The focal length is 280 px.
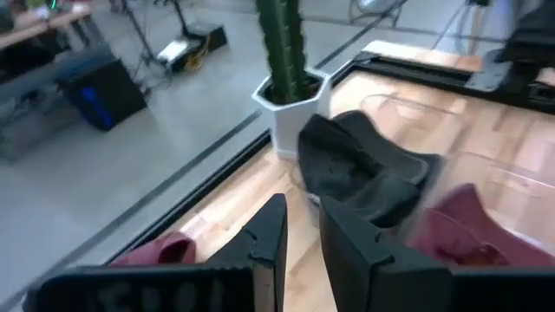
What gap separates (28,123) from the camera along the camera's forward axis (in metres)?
2.986

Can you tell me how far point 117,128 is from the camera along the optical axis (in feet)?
8.510

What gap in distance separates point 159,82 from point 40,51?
3.396 ft

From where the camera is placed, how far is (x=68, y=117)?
9.584 ft

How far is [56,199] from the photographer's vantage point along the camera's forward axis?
205.0 centimetres

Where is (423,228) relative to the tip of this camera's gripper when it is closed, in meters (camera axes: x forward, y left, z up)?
(0.189, -0.144, -0.056)

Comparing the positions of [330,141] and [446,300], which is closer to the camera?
[446,300]

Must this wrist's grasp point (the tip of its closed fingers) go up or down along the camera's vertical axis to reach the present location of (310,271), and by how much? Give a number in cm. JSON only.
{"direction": "down", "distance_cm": 14.6}

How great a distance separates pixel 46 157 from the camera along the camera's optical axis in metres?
2.487

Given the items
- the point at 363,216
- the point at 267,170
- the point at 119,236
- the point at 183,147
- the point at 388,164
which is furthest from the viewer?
the point at 183,147

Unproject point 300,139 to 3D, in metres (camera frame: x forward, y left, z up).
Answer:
(0.417, -0.030, 0.027)

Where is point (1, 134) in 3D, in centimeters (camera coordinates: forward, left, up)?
(287.1, 287.7, 24.5)

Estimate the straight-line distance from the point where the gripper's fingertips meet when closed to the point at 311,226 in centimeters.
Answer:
36.5

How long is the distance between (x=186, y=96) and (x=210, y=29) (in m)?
1.119

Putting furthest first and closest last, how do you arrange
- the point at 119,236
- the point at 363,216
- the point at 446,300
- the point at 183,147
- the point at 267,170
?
the point at 183,147
the point at 119,236
the point at 267,170
the point at 363,216
the point at 446,300

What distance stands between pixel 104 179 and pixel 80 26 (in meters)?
1.375

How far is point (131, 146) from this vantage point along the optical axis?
235.0 cm

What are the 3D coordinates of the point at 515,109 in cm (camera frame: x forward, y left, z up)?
(57.0, -48.4, 10.0)

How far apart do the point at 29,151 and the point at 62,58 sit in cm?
99.6

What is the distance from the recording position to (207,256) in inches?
17.95

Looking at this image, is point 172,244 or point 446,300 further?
point 172,244

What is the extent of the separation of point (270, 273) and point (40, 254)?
2.259m

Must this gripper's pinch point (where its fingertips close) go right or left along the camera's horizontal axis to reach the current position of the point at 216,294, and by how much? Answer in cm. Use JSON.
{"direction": "left", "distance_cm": 1.8}

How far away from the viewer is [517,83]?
0.542 metres

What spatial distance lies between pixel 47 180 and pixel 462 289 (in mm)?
2915

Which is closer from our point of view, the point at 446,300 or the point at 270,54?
the point at 446,300

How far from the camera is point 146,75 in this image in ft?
10.310
